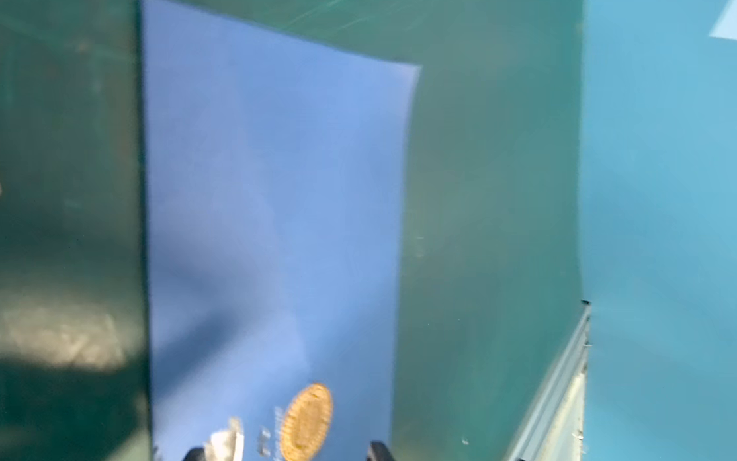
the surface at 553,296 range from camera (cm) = 41
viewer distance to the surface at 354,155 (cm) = 15
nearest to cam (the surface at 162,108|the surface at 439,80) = surface at 162,108
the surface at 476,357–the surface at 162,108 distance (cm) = 23
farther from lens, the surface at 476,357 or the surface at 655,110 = surface at 655,110
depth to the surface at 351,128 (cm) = 15
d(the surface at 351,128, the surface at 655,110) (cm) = 36
